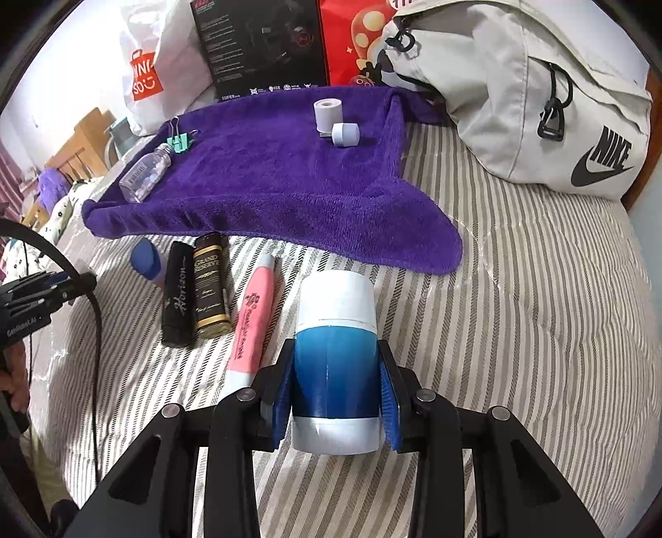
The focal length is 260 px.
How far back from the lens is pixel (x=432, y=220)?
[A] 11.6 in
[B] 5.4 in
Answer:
B
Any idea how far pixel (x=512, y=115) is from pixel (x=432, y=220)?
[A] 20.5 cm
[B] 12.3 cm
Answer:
B
